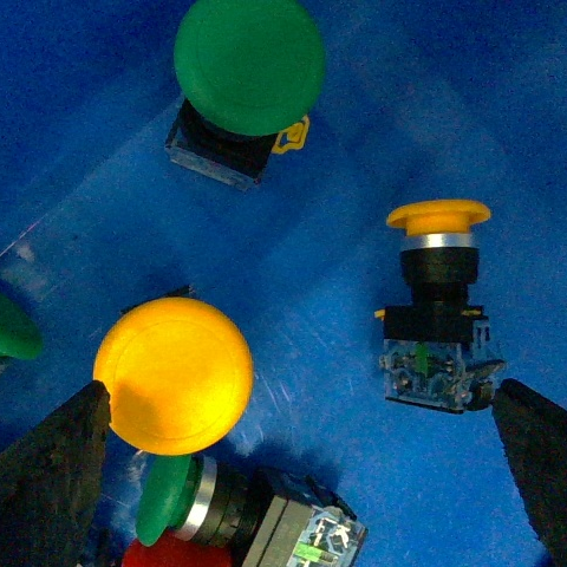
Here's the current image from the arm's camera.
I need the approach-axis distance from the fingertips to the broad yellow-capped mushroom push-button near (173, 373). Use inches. 0.3 in
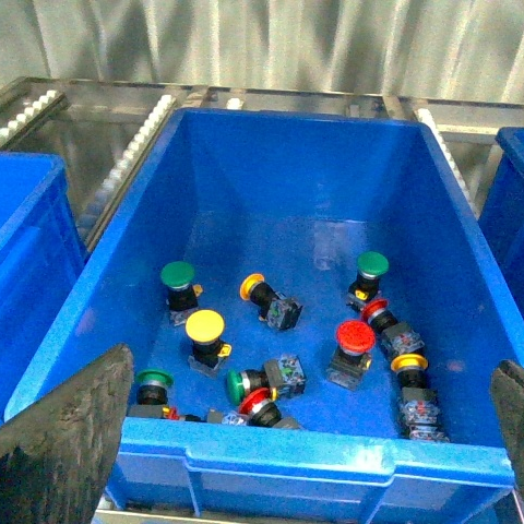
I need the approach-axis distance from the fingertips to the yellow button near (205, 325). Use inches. 11.1 in
